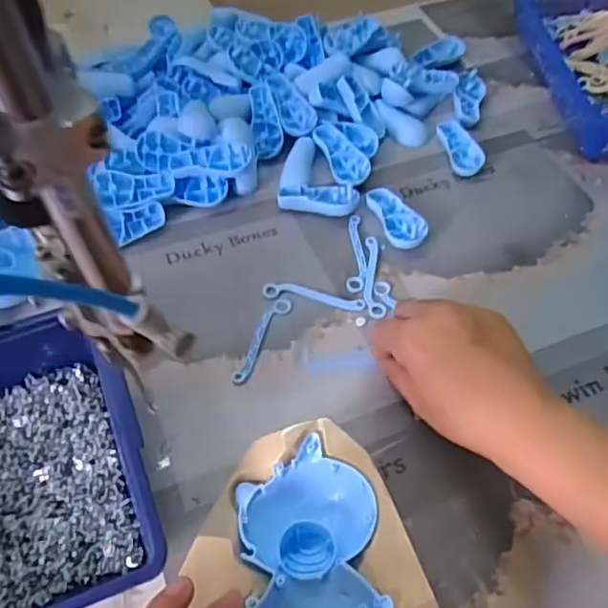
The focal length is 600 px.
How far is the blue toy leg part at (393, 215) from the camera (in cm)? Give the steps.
Endpoints: (365, 195), (421, 243)
Physical size ~ 6.3 cm
Size in the image = sqrt((421 - 365)**2 + (243 - 195)**2) = 74 px
Distance = focal length * physical size / size in the image = 600 * 6.3 / 74 = 51.1 cm
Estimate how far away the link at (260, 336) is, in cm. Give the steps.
Endpoints: (286, 297), (233, 383)
Physical size ~ 7.5 cm
Size in the image = sqrt((286 - 233)**2 + (383 - 297)**2) = 101 px
Distance = focal length * physical size / size in the image = 600 * 7.5 / 101 = 44.6 cm
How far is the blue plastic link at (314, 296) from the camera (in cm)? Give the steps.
Endpoints: (262, 288), (365, 304)
Physical size ~ 8.1 cm
Size in the image = sqrt((365 - 262)**2 + (304 - 288)**2) = 104 px
Distance = focal length * physical size / size in the image = 600 * 8.1 / 104 = 46.7 cm
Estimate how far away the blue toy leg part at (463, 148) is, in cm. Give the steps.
Endpoints: (449, 120), (474, 175)
Physical size ~ 5.7 cm
Size in the image = sqrt((474 - 449)**2 + (175 - 120)**2) = 60 px
Distance = focal length * physical size / size in the image = 600 * 5.7 / 60 = 57.0 cm
